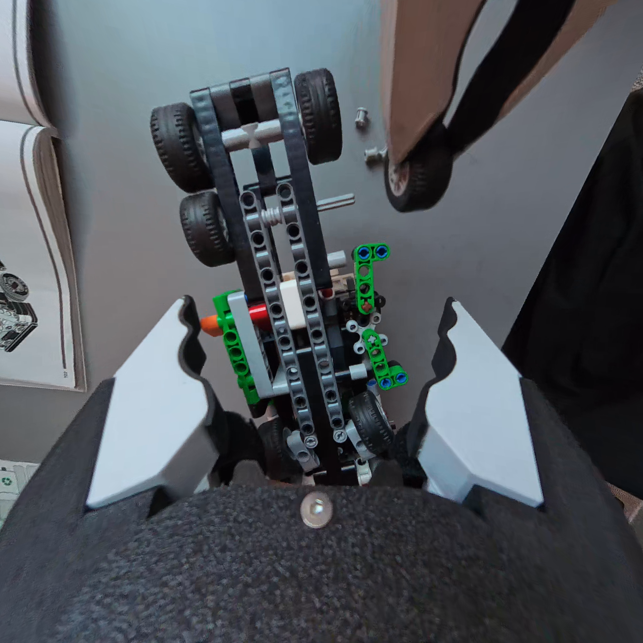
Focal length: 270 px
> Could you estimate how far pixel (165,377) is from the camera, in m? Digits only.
0.083
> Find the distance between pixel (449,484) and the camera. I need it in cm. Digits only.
6.2
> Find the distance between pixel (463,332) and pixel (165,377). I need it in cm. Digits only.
10.3
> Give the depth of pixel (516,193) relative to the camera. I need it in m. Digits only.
0.194
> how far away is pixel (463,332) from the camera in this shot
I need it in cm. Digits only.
10.1
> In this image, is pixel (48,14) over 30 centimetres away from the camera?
nope
